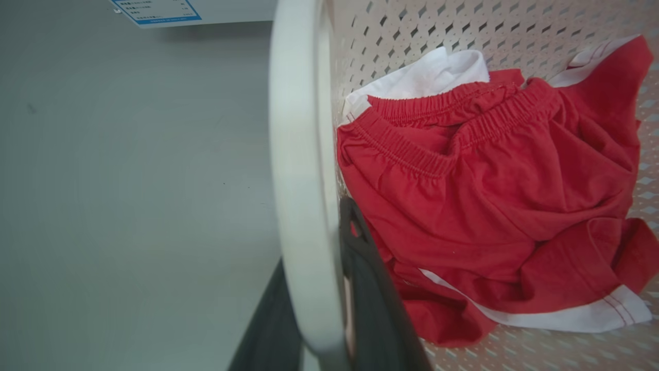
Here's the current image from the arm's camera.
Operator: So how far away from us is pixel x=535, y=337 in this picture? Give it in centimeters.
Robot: That's 15.3 centimeters.
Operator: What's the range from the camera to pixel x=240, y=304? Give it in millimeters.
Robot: Approximately 214 millimeters.
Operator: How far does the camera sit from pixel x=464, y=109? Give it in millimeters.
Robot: About 167 millimeters from the camera.
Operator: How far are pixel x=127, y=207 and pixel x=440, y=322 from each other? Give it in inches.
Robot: Close to 10.4 inches.
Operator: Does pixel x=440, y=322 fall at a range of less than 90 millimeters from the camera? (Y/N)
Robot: N
